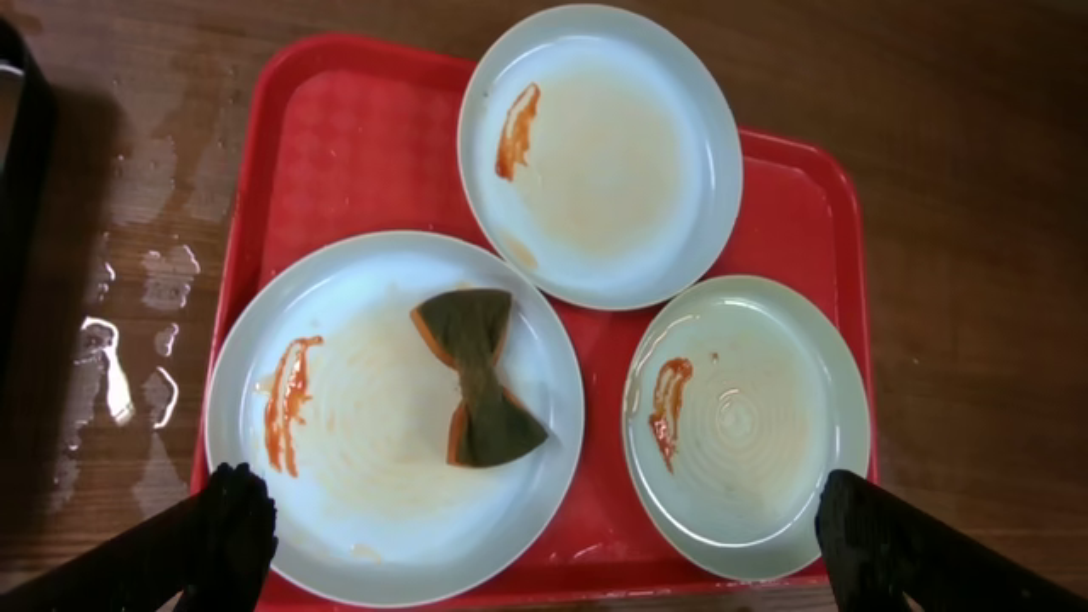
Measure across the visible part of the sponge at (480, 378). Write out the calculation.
True span ~ 9.1 cm
Opposite edges: (458, 291), (502, 462)
Apparent span = sqrt((502 - 458)**2 + (462 - 291)**2) = 177 px
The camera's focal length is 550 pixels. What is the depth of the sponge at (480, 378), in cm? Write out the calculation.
Depth = focal length * true span / apparent span = 550 * 9.1 / 177 = 28.3 cm
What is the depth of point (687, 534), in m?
0.327
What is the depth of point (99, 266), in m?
0.263
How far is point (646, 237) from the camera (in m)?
0.350
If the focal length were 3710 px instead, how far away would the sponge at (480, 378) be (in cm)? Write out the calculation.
Depth = focal length * true span / apparent span = 3710 * 9.1 / 177 = 190.7 cm
